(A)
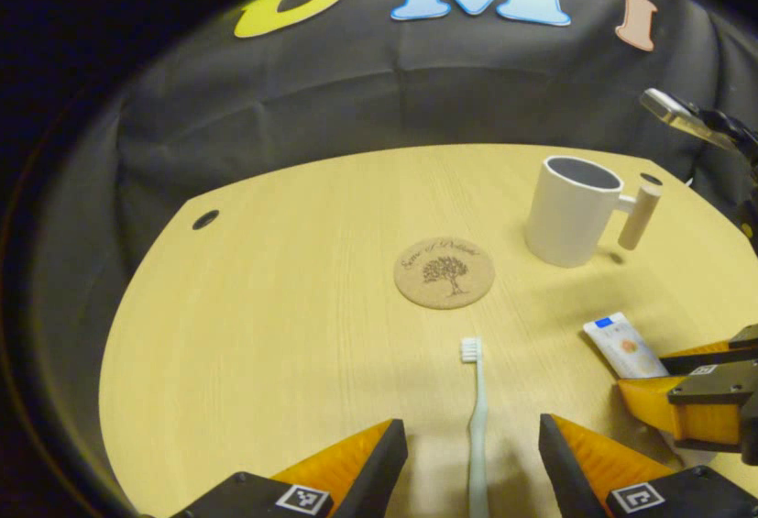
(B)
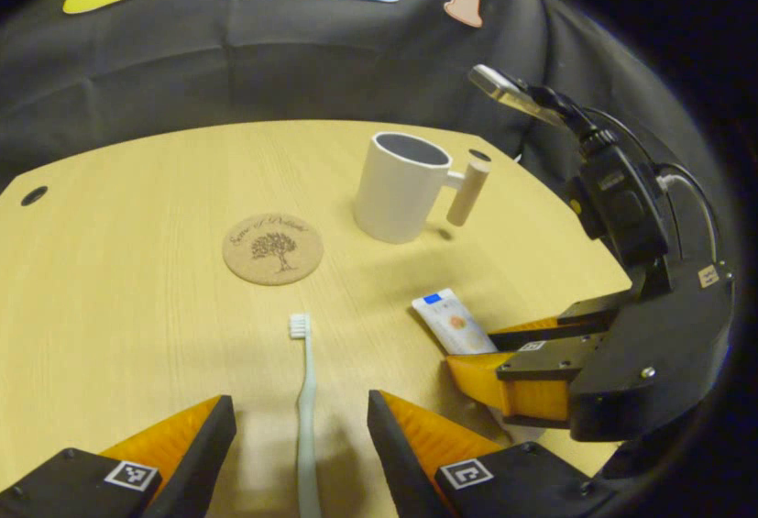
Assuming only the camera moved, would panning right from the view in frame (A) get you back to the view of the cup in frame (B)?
yes
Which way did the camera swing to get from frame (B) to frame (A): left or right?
left
